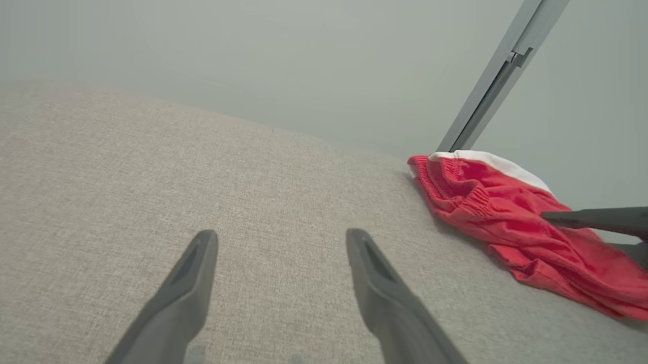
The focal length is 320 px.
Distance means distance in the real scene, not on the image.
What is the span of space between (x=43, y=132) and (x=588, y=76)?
83.8 centimetres

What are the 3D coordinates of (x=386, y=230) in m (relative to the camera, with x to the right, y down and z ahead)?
(0.046, 0.036, 0.247)

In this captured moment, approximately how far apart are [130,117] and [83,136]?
5.7cm

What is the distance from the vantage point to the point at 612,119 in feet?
2.295

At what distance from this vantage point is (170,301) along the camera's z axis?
69mm

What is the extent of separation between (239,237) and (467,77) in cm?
59.0

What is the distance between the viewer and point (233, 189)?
234mm

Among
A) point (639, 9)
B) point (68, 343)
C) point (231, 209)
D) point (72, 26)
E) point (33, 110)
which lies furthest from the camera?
point (639, 9)

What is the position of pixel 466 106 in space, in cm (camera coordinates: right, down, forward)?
(27.4, -14.5, 67.7)

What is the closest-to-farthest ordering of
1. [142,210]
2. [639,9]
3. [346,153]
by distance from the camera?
1. [142,210]
2. [346,153]
3. [639,9]

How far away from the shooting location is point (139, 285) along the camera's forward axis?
5.77 inches

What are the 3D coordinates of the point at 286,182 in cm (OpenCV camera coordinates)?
(-3.1, 0.1, 26.4)

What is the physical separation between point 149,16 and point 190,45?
3.06 inches

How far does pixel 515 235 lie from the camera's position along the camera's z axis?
9.91 inches

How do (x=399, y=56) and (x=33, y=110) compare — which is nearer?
(x=33, y=110)

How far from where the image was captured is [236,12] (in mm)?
546

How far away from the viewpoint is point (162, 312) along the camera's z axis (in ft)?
0.214

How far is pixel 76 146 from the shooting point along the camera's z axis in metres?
0.224

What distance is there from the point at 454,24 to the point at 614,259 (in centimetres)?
45.9

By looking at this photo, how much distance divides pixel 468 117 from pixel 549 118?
6.36 inches

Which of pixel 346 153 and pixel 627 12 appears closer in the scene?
pixel 346 153

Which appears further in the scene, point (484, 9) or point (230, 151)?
point (484, 9)

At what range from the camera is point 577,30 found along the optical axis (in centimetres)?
61.7
